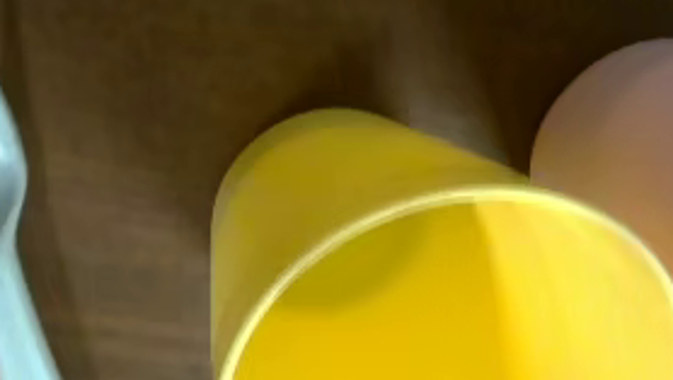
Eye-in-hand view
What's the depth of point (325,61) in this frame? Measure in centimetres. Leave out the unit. 19.1
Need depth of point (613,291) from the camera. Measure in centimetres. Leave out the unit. 14.0
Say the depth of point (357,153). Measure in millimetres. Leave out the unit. 149
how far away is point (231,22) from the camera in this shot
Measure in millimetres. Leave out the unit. 182
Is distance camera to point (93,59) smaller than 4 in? No
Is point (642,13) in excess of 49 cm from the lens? No
